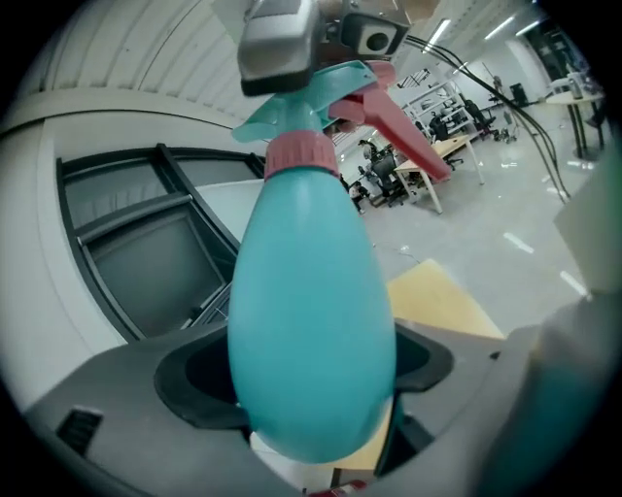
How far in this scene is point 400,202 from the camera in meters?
2.855

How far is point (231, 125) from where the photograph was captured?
4.990 ft

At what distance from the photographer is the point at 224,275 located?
1239mm

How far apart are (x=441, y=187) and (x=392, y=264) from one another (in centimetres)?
203.7

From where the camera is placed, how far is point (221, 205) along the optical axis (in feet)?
4.543

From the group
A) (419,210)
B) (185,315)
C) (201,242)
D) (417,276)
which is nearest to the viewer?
(417,276)

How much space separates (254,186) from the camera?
2010mm

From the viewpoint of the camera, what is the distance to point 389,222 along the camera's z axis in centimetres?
257.4

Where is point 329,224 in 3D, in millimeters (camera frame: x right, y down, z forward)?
(9, -10, 63)

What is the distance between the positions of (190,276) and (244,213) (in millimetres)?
921

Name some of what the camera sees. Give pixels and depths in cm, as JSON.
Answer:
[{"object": "spray bottle", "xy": [311, 320], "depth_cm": 4.7}, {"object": "pink collar", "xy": [300, 154], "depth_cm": 6.7}]

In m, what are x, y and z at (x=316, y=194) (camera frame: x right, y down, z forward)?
(0.003, -0.025, 0.066)

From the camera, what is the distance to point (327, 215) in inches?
2.51

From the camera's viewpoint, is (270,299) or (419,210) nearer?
(270,299)

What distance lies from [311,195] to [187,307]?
4.353 feet

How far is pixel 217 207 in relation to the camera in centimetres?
132.8

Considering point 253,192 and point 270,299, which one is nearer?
point 270,299

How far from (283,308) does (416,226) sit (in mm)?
2490
